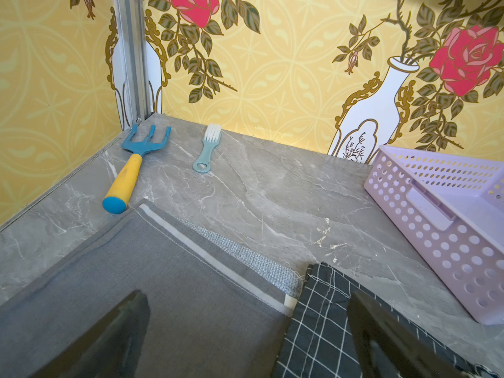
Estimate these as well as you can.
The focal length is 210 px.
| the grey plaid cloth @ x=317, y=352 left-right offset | right by 2.3 inches |
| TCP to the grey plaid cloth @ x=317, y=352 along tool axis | 1.2 inches |
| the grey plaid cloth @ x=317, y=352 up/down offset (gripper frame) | down by 4.0 inches |
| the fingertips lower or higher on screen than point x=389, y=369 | higher |
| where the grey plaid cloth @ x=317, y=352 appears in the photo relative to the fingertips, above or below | below |
